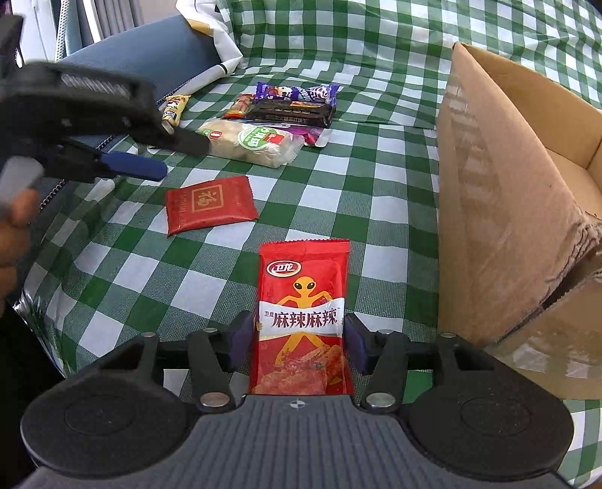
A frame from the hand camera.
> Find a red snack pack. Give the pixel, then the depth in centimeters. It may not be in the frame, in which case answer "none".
(301, 319), 12.4cm
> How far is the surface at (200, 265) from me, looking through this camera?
around 20.1cm
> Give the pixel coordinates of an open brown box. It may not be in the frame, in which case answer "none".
(500, 210)
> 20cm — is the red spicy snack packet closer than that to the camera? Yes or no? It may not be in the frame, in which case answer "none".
yes
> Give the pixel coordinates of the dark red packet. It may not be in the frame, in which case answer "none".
(211, 204)
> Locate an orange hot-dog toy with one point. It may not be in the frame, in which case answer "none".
none
